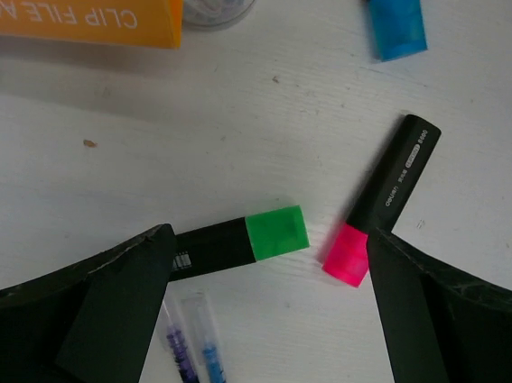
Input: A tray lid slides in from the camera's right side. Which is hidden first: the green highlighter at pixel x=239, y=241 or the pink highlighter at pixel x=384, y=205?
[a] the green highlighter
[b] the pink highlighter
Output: [b] the pink highlighter
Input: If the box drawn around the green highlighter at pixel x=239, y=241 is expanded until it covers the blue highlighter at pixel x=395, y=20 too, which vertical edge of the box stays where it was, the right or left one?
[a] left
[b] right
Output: [a] left
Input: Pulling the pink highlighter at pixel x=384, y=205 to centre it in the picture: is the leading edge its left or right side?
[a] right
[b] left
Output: [b] left
